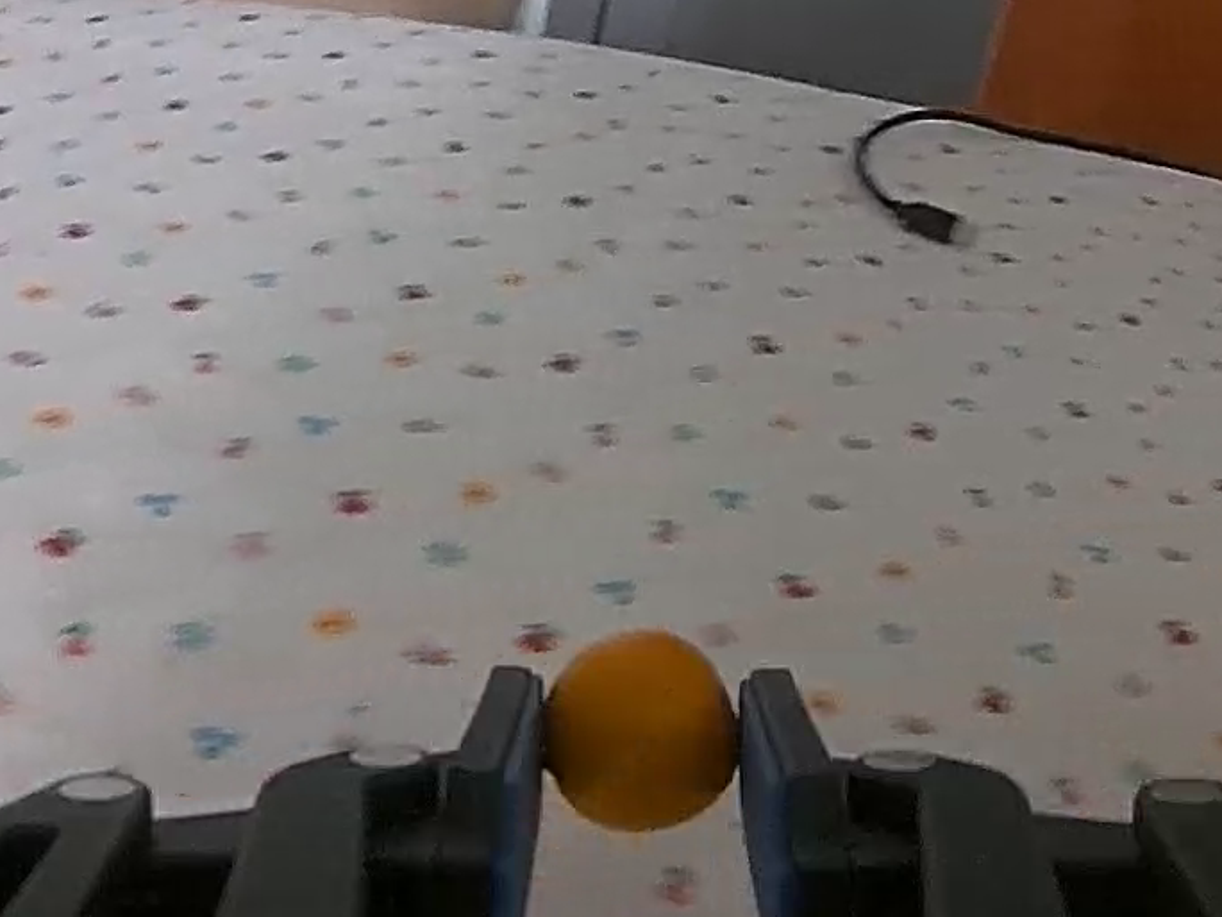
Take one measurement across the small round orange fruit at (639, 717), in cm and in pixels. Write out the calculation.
Actual size ≈ 2.4 cm
Edge pixels: (636, 631), (645, 831)
Size in the image = sqrt((645 - 636)^2 + (831 - 631)^2) = 200 px
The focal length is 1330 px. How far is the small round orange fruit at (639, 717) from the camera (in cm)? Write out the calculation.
Distance = focal length * actual size / size in the image = 1330 * 2.4 / 200 = 16.0 cm
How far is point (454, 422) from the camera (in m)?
0.287
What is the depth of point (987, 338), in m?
0.377
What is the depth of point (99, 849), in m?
0.084
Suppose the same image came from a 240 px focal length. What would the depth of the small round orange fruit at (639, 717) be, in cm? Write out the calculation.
Distance = focal length * actual size / size in the image = 240 * 2.4 / 200 = 2.9 cm
